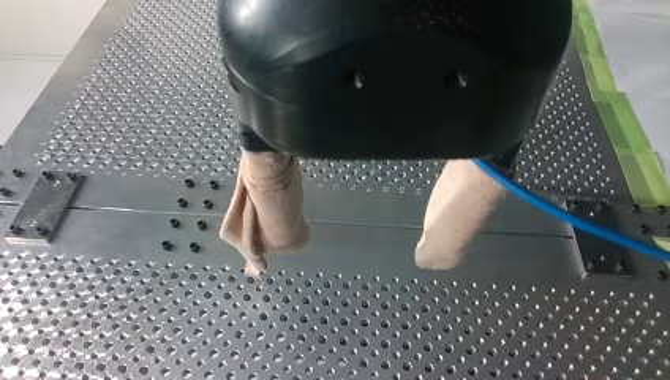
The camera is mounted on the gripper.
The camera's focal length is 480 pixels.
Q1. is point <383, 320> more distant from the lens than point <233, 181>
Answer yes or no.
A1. no

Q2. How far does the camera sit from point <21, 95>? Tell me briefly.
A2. Its depth is about 1.639 meters.

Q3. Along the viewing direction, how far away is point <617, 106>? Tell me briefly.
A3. It's roughly 0.674 meters from the lens.

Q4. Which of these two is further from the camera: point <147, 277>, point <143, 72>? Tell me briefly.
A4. The farther one is point <143, 72>.

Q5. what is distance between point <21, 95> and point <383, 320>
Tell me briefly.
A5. The distance is about 1.696 meters.

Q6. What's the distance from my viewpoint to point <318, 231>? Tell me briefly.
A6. Maybe 0.537 meters.

